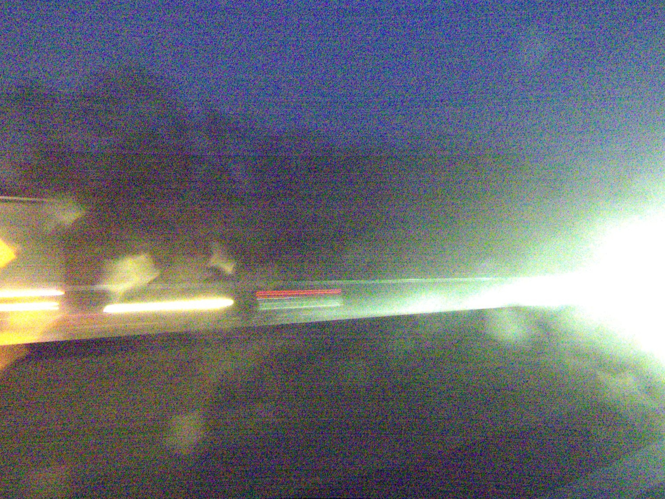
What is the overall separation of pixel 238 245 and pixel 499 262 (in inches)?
1361

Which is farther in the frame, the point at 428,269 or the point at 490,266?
the point at 490,266

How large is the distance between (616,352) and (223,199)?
114 ft

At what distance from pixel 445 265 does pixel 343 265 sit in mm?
14385

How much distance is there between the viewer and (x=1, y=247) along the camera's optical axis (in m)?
11.6

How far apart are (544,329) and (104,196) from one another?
37.5 m

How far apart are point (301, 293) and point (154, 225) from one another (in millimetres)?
28383

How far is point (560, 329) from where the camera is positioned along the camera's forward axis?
4484 millimetres

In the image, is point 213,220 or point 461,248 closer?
point 213,220

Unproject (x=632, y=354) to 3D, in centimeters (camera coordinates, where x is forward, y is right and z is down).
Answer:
(515, 374, 126)

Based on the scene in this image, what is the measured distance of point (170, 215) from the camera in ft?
123

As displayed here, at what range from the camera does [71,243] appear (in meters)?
12.5

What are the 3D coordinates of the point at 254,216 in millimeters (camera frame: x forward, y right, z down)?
(36217, -6905, -2824)

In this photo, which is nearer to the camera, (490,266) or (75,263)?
(75,263)

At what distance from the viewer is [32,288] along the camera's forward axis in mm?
12012

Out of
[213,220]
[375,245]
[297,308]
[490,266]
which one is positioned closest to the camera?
[297,308]

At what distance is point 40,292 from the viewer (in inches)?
477

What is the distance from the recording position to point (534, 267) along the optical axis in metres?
55.0

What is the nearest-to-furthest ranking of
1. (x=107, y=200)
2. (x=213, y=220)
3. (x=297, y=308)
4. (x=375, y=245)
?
(x=297, y=308) → (x=107, y=200) → (x=213, y=220) → (x=375, y=245)

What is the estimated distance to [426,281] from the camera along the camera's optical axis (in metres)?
39.6

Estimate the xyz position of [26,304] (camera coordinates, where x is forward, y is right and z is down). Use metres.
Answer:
(12.14, -9.21, 1.59)

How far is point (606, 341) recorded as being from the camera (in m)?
4.94

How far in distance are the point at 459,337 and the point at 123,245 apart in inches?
1305
